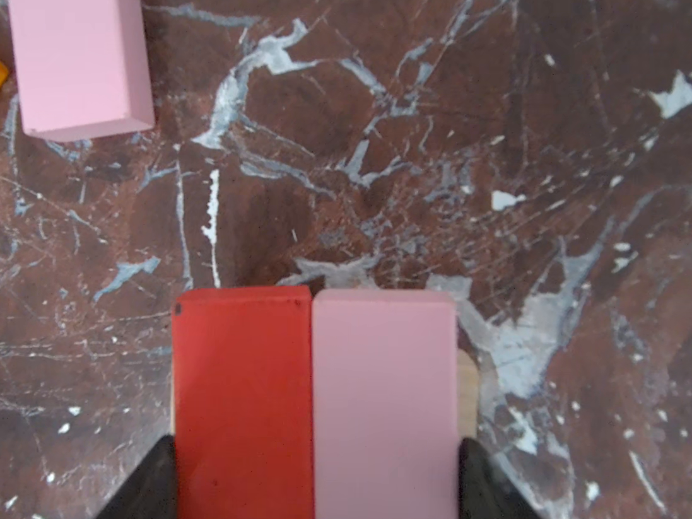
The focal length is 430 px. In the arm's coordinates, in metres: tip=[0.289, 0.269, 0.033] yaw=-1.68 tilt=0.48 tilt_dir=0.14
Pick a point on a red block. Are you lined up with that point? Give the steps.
Red block: pixel (243, 422)
Going straight down, the gripper lands at: (308, 457)
Offset right in the picture ≈ -0.013 m
Offset up in the picture ≈ 0.010 m
Picture right, in the arm's axes = (cos(yaw), sin(yaw)) = (cos(-1.68), sin(-1.68)) = (-0.109, -0.994)
Picture up, in the arm's axes = (-sin(yaw), cos(yaw)) = (0.994, -0.109)
Move = offset right × picture right + offset up × picture up = -0.013 × (-0.109, -0.994) + 0.010 × (0.994, -0.109) = (0.011, 0.012) m
Goal = tip + move = (0.289, 0.269) + (0.011, 0.012) = (0.300, 0.281) m
Length of the move = √(0.011² + 0.012²) = 0.016 m
Lined up (within 0.02 m)? 0.016 < 0.02, so yes
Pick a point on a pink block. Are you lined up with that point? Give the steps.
Pink block: pixel (383, 422)
Going straight down, the gripper lands at: (308, 457)
Offset right in the picture ≈ 0.016 m
Offset up in the picture ≈ 0.010 m
Picture right, in the arm's axes = (cos(yaw), sin(yaw)) = (cos(-1.68), sin(-1.68)) = (-0.109, -0.994)
Picture up, in the arm's axes = (-sin(yaw), cos(yaw)) = (0.994, -0.109)
Move = offset right × picture right + offset up × picture up = 0.016 × (-0.109, -0.994) + 0.010 × (0.994, -0.109) = (0.008, -0.017) m
Goal = tip + move = (0.289, 0.269) + (0.008, -0.017) = (0.297, 0.252) m
Length of the move = √(0.008² + (-0.017)²) = 0.019 m
Lined up (within 0.02 m)? 0.019 < 0.02, so yes
